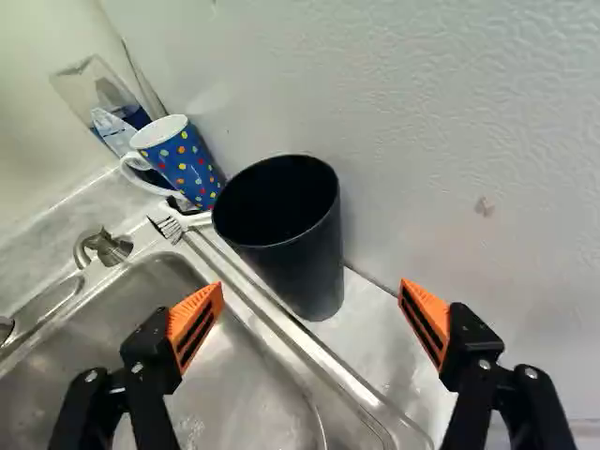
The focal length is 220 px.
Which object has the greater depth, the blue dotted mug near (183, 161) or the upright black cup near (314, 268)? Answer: That's the blue dotted mug.
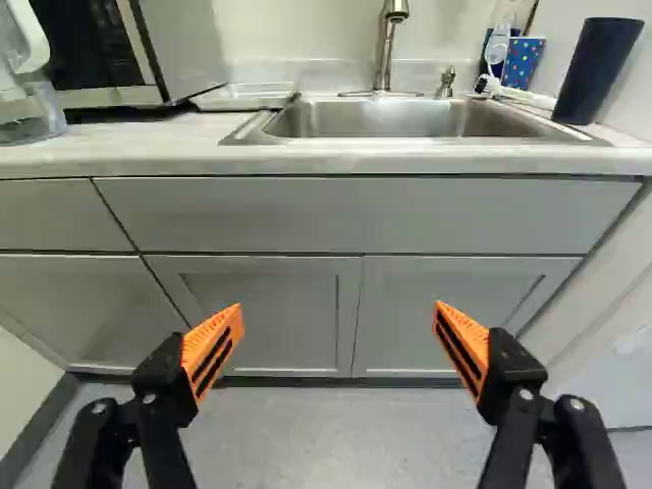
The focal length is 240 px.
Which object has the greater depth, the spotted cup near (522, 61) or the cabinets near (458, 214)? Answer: That's the spotted cup.
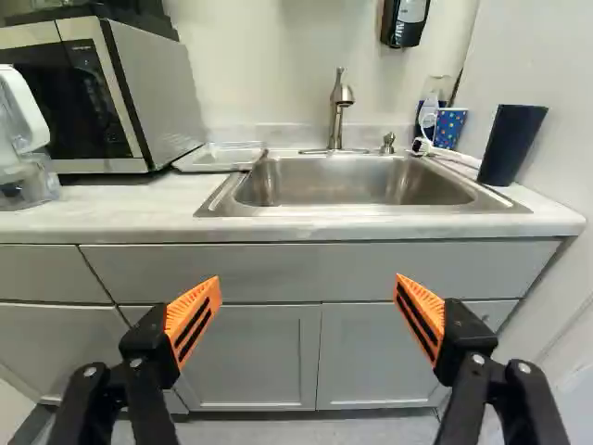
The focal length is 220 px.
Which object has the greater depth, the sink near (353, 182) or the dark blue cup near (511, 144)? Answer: That's the sink.
